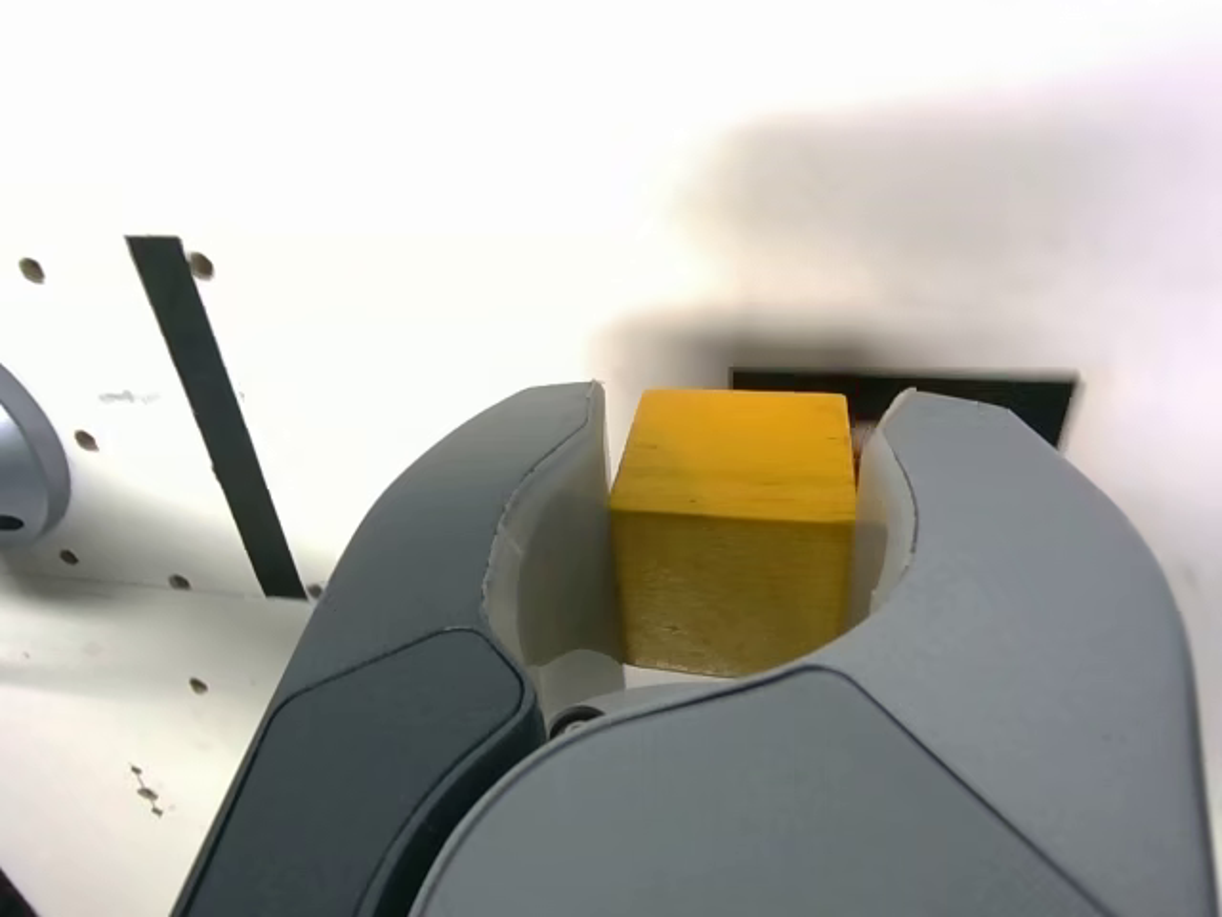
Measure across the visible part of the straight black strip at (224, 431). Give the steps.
Real size ≈ 14.7 cm
Opposite edges: (151, 237), (286, 596)
Size in pixels = √((286 - 151)² + (596 - 237)²) = 384 px
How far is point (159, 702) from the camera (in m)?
0.366
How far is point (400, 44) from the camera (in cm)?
19.3
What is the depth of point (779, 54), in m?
0.180
